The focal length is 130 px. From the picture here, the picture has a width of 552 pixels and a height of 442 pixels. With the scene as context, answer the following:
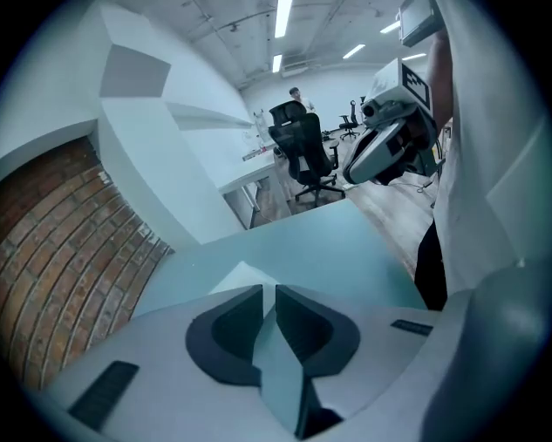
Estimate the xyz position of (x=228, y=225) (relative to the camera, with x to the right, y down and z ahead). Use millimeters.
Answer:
(-312, 29, 841)

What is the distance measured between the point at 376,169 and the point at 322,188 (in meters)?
1.574

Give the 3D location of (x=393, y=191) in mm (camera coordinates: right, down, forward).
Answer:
(1373, -347, 1225)

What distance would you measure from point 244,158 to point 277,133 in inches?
52.53

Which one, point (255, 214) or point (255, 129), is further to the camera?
point (255, 129)

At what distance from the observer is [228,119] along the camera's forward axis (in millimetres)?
1973

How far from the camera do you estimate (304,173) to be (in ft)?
4.370

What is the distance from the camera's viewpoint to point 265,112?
162.90 inches

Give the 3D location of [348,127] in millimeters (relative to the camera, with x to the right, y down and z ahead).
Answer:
(2291, -2945, 3352)

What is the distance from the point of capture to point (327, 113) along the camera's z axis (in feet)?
12.190

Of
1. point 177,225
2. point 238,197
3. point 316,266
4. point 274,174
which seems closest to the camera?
point 316,266

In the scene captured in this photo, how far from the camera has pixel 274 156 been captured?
1140 millimetres

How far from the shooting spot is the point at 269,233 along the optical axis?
13.86 inches

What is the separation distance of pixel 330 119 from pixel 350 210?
533.0 centimetres

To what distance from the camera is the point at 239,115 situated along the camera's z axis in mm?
2451

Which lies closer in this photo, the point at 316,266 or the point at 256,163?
the point at 316,266

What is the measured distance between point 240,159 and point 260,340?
2338mm

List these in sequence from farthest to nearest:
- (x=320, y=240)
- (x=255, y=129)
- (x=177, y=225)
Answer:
(x=255, y=129)
(x=177, y=225)
(x=320, y=240)

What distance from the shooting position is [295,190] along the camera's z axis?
2101 millimetres

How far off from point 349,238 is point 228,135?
7.624 feet

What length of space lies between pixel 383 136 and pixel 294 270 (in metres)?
0.249

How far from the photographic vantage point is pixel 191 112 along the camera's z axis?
2.885 feet

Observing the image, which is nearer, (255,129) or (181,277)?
(181,277)
